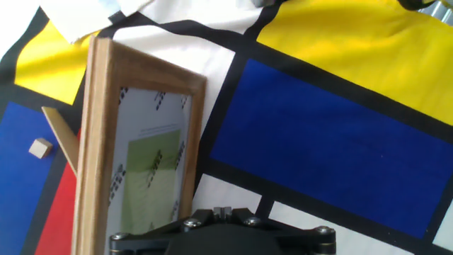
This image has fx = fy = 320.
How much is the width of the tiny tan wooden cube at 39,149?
24mm
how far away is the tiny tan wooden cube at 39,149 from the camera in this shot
447mm
